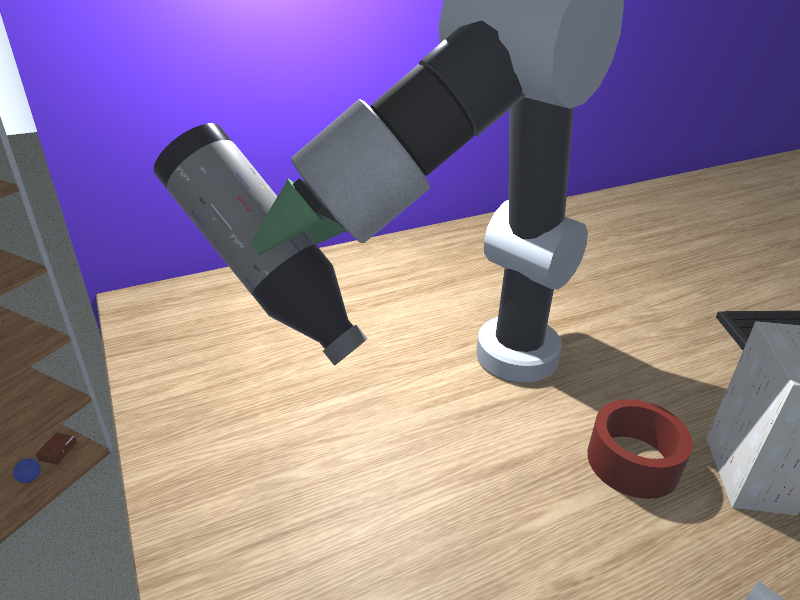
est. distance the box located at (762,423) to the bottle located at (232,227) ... 518 mm
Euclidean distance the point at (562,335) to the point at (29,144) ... 4112 mm
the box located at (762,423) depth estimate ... 591 mm
